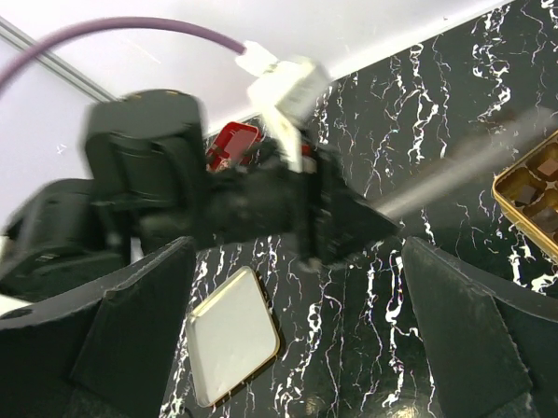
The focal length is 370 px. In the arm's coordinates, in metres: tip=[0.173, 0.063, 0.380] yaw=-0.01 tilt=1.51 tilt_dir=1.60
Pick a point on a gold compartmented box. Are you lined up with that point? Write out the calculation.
Gold compartmented box: at (536, 189)
Where the gripper would land if it went straight down: (500, 378)
Gap right in the image ≈ 0.104 m
Gap up in the image ≈ 0.189 m
Image right, in the arm's axes = (cos(yaw), sin(yaw)) = (cos(-0.01), sin(-0.01)) = (1.000, -0.010)
Image up, in the arm's axes = (-sin(yaw), cos(yaw)) = (0.010, 1.000)
Move = gap right * image right + gap up * image up = 0.104 * (1.000, -0.010) + 0.189 * (0.010, 1.000) = (0.106, 0.188) m
Goal = tip + move = (0.173, 0.063) + (0.106, 0.188) = (0.279, 0.251) m
Distance to move = sqrt(0.106^2 + 0.188^2) = 0.216 m
Lined up (within 0.02 m)? 0.216 >= 0.02, so no
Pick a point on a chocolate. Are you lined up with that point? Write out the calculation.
Chocolate: at (548, 219)
Where the gripper would land if it went straight down: (500, 378)
Gap right in the image ≈ 0.103 m
Gap up in the image ≈ 0.147 m
Image right, in the arm's axes = (cos(yaw), sin(yaw)) = (cos(-0.01), sin(-0.01)) = (1.000, -0.010)
Image up, in the arm's axes = (-sin(yaw), cos(yaw)) = (0.010, 1.000)
Move = gap right * image right + gap up * image up = 0.103 * (1.000, -0.010) + 0.147 * (0.010, 1.000) = (0.104, 0.146) m
Goal = tip + move = (0.173, 0.063) + (0.104, 0.146) = (0.277, 0.209) m
Distance to move = sqrt(0.104^2 + 0.146^2) = 0.179 m
Lined up (within 0.02 m)? 0.179 >= 0.02, so no
